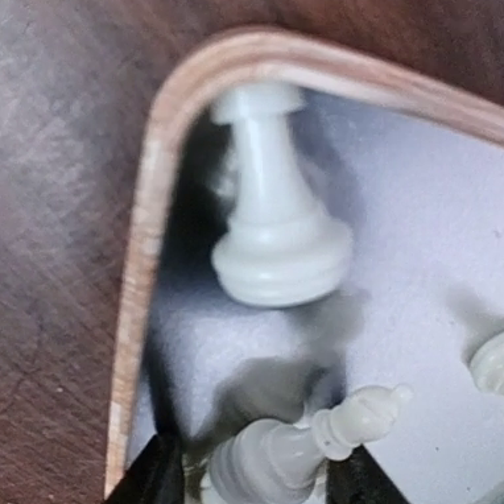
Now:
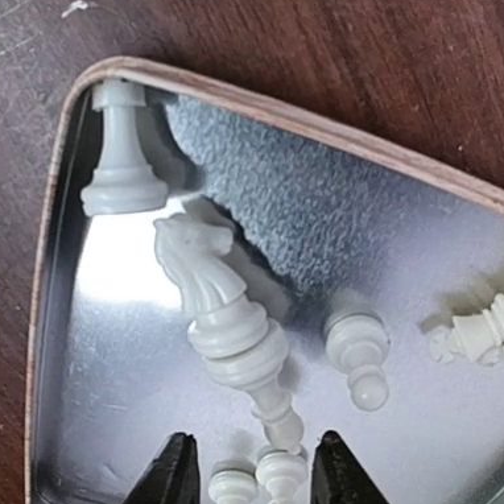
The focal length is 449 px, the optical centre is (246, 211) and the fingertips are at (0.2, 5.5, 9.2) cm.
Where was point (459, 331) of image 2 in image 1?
out of view
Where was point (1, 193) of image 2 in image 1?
[11, 256]
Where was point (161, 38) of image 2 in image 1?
out of view
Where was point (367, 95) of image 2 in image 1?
out of view
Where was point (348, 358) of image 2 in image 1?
out of view
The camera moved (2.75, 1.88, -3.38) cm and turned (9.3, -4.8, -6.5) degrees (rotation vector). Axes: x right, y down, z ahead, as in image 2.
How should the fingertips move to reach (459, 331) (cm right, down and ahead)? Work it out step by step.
Match in image 1: out of view, so can't triangulate
Depth: about 9.6 cm
Right of the camera: about 5.1 cm
Down from the camera: about 2.8 cm
From the fingertips = (right, down, depth) - fingertips = (5.1, 2.8, 9.6) - (0.2, 5.5, 9.2) = (4.9, -2.7, 0.4) cm
Between the fingers? no
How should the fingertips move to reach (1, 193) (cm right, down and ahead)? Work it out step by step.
Match in image 1: (11, 256)
Lens distortion: noticeable, but triangulation still works here
With the camera's turn undone = (11, 256) rotated by (-9.3, 4.8, 6.5) degrees = (44, 303)
Shift in y = 303 - 193 = 110 px
Pixels from centre = 303 - 211 = 92 px
Depth = (focal length * move down - pixels from centre * move ahead) / shift = (449 * 1.88 - 92 * (-3.38)) / 110 = (844.12 - (-310.96)) / 110 = 1155.08 / 110 = 10.5 cm
Right of the camera: about -6.4 cm
Down from the camera: about -0.5 cm
From the fingertips = (right, down, depth) - fingertips = (-6.4, -0.5, 10.5) - (0.2, 5.5, 9.2) = (-6.6, -6.0, 1.3) cm
Between the fingers? no
